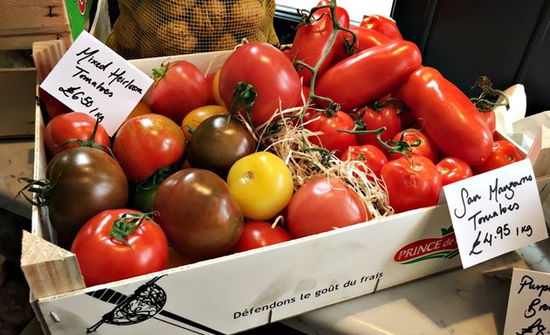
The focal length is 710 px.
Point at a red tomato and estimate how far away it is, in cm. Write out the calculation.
Position in the image: (368, 74)
Opposite edges: (317, 94), (419, 51)
Apparent span = √((419 - 317)² + (94 - 51)²) = 111 px
Real span ≈ 11.9 cm
Distance from the camera = focal length · real span / apparent span = 710 · 11.9 / 111 = 76.1 cm
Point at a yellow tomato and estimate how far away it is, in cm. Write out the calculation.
Position in the image: (261, 185)
Opposite edges: (251, 153), (271, 217)
Apparent span = √((271 - 251)² + (217 - 153)²) = 67 px
Real span ≈ 6.2 cm
Distance from the camera = focal length · real span / apparent span = 710 · 6.2 / 67 = 65.7 cm
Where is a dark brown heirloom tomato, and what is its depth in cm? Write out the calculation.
Position in the image: (83, 188)
Opposite edges: (53, 227), (109, 154)
Apparent span = √((109 - 53)² + (227 - 154)²) = 92 px
Real span ≈ 8.0 cm
Distance from the camera = focal length · real span / apparent span = 710 · 8.0 / 92 = 61.7 cm
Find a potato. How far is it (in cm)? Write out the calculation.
Position in the image: (176, 37)
Opposite edges: (159, 28), (194, 48)
Apparent span = √((194 - 159)² + (48 - 28)²) = 40 px
Real span ≈ 4.9 cm
Distance from the camera = focal length · real span / apparent span = 710 · 4.9 / 40 = 87.0 cm
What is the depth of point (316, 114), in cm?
75.8
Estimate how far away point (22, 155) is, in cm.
89.2
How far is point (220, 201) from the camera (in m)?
0.62
